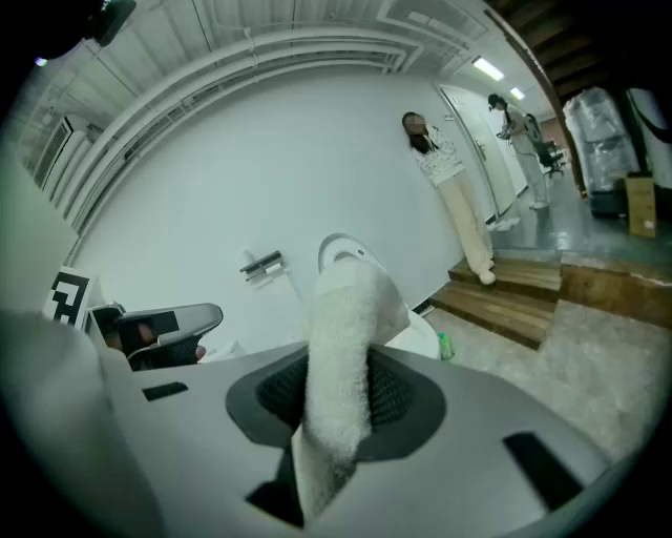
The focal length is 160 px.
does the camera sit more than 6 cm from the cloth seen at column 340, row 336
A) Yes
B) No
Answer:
A
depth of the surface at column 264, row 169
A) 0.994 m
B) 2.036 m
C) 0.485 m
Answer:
A
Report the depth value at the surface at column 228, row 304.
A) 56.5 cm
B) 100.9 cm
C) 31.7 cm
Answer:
B
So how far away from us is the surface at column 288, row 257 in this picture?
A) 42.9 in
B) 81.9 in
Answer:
A
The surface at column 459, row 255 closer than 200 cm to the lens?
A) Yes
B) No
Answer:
A
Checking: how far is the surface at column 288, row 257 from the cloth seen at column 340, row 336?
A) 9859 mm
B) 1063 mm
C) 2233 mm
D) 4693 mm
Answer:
B
